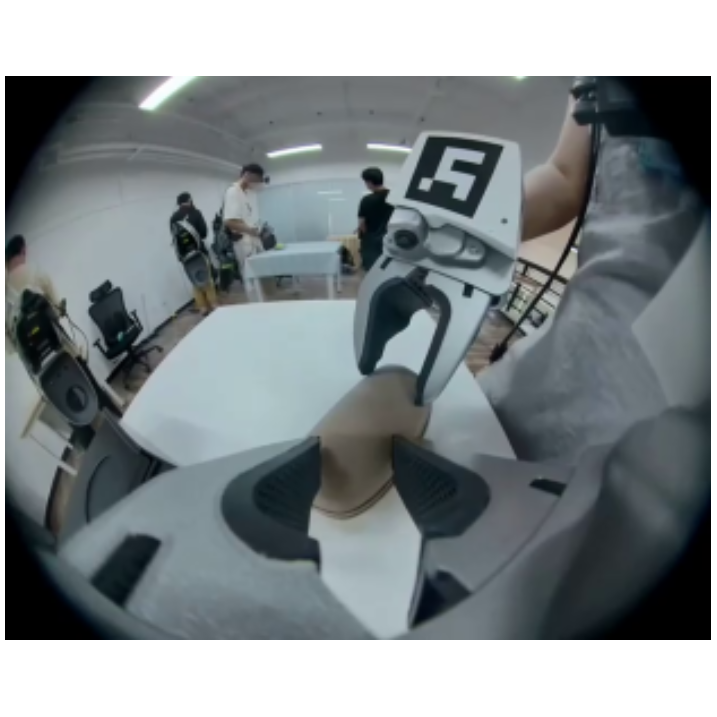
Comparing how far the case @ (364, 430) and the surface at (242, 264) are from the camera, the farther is the surface at (242, 264).
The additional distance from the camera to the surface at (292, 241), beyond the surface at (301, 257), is 265.4cm.
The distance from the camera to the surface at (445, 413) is 17.9cm.
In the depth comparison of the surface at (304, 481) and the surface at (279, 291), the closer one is the surface at (304, 481).
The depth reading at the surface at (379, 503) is 11.1cm.
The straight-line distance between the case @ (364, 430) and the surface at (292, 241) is 525.7cm.
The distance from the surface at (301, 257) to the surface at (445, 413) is 142.9cm.
